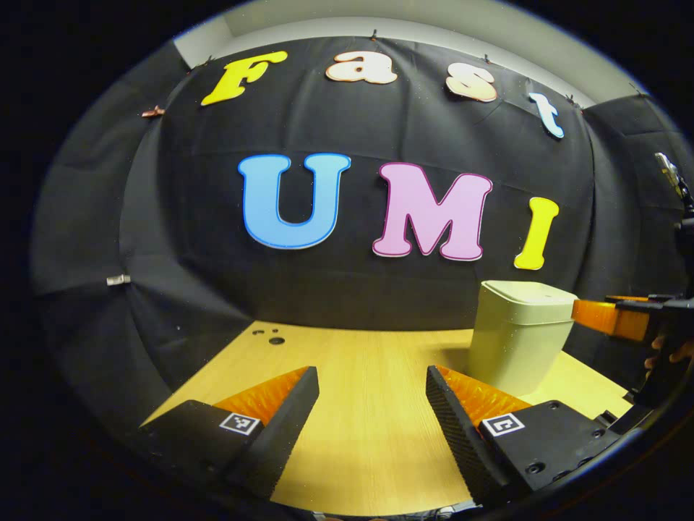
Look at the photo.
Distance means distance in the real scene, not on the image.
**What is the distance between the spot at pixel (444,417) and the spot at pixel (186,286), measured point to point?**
87.8 cm

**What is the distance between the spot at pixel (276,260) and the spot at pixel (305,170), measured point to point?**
32.1 cm

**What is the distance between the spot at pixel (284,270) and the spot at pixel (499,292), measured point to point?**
59.9 cm

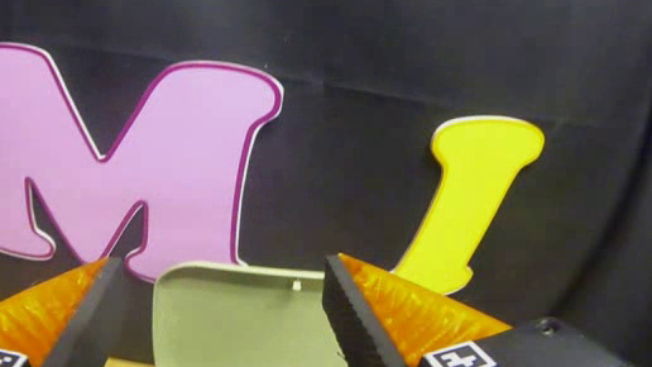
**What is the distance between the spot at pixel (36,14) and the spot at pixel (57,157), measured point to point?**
16.7 cm

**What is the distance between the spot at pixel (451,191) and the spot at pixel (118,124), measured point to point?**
36.4 cm

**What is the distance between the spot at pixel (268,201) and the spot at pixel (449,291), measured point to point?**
30.9 cm

